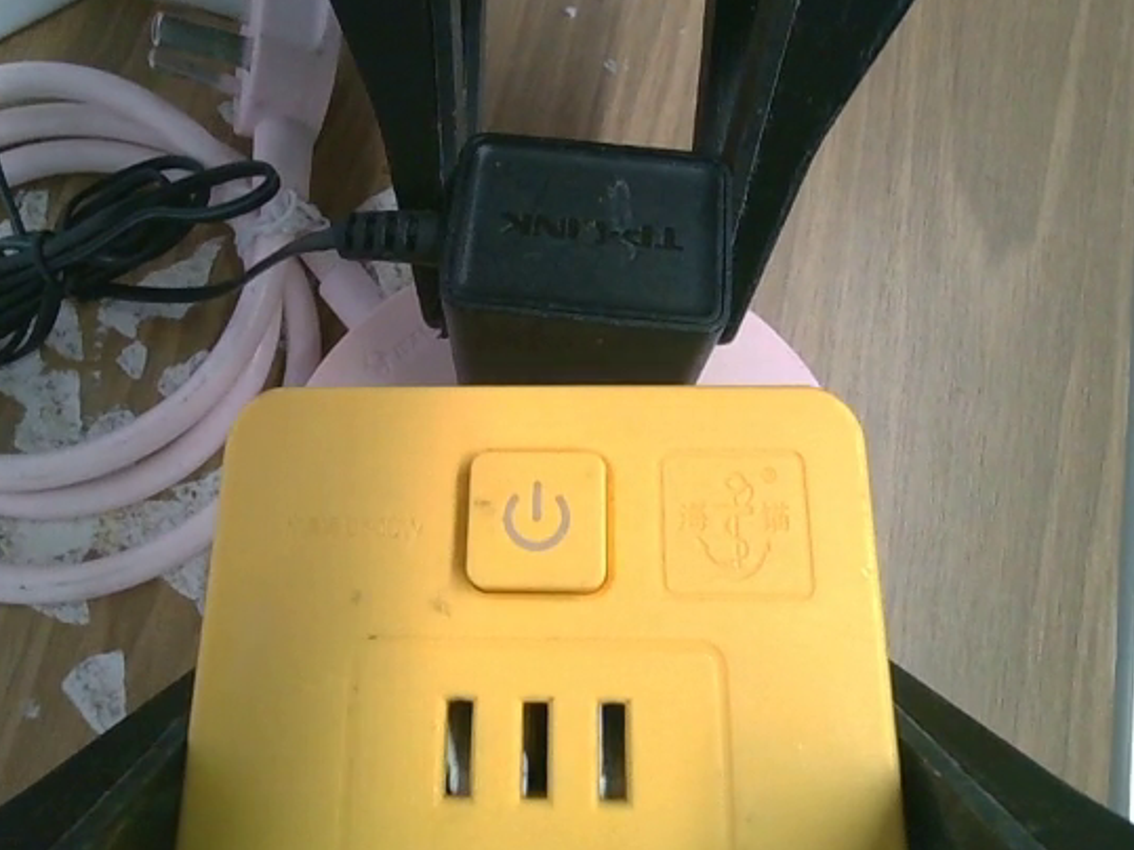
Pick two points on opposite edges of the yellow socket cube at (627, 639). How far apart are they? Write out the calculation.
Actual span ≈ 5.8 cm
Opposite edges: (203, 639), (884, 639)
Span in pixels = 884 - 203 = 681 px
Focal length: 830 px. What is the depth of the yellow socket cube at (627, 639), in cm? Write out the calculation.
Depth = focal length × actual span / span in pixels = 830 × 5.8 / 681 = 7.1 cm
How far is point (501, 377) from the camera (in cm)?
11.2
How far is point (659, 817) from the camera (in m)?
0.06
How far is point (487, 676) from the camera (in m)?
0.07
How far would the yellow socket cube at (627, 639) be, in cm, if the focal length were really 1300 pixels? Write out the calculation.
Depth = focal length × actual span / span in pixels = 1300 × 5.8 / 681 = 11.1 cm
